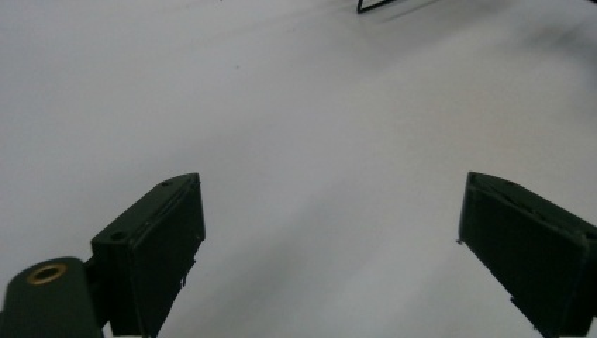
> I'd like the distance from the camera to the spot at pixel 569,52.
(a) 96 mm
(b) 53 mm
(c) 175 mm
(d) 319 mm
(d) 319 mm
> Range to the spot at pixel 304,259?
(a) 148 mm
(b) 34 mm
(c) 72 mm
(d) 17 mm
(a) 148 mm
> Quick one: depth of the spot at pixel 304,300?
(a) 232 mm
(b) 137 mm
(b) 137 mm
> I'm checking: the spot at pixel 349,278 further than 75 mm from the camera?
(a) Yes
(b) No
(a) Yes
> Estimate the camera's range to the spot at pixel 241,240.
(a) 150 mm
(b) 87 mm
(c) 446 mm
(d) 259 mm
(a) 150 mm
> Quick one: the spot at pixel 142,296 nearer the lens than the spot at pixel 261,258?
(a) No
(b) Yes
(b) Yes
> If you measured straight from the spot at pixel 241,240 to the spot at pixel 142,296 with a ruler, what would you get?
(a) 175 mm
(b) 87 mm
(b) 87 mm
